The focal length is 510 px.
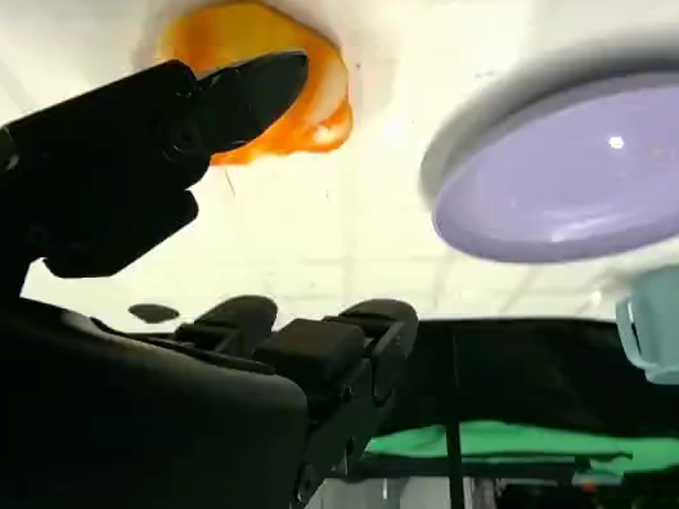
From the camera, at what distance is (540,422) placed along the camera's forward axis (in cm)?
91.3

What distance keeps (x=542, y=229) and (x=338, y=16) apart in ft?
0.791

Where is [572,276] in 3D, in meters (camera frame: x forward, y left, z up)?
(0.499, -0.227, -0.022)

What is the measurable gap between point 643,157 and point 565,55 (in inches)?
4.42

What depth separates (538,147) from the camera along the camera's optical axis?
0.309 metres

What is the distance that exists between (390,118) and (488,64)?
0.193 ft

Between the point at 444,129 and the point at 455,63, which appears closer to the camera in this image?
the point at 455,63

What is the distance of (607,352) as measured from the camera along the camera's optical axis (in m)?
0.974

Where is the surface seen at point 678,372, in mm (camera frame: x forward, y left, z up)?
(458, -304, -106)

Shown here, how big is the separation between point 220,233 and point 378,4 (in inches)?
9.44

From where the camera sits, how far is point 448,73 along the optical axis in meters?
0.257

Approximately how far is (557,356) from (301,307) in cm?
61.8

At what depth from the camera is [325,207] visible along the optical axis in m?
0.374

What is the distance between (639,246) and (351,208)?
0.213 meters

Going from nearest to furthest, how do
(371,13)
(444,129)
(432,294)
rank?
(371,13)
(444,129)
(432,294)

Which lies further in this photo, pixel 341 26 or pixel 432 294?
pixel 432 294

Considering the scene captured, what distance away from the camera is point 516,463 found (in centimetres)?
128.5

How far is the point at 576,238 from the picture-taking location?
1.291ft

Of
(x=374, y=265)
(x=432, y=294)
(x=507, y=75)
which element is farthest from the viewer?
(x=432, y=294)

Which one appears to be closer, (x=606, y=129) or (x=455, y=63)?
(x=455, y=63)

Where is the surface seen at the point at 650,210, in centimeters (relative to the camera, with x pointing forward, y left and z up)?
(36.2, -21.7, 3.1)

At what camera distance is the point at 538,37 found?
0.237m

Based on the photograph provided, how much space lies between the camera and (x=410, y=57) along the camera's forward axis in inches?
9.69
